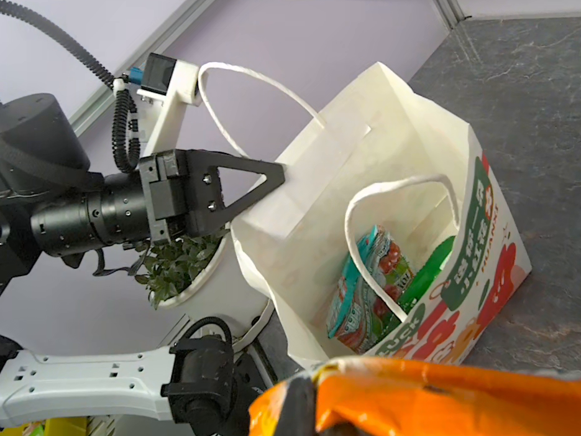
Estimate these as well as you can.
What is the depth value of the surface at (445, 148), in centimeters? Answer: About 35.5 centimeters
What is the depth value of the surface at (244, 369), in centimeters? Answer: About 67.1 centimeters
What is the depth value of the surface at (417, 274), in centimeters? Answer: About 45.0 centimeters
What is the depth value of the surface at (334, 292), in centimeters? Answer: About 43.7 centimeters
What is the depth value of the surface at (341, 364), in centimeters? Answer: About 9.4 centimeters
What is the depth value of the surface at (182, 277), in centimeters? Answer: About 63.4 centimeters
